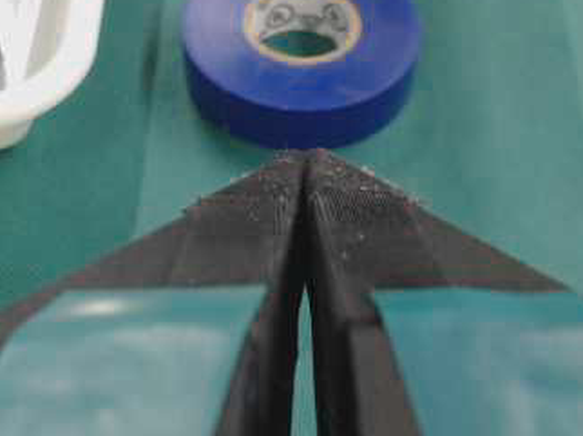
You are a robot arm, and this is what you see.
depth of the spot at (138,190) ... 28.0 centimetres.
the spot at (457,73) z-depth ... 31.3 centimetres.
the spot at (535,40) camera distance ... 32.4 centimetres.
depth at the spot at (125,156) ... 28.7 centimetres.
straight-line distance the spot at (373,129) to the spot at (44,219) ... 8.6 centimetres.
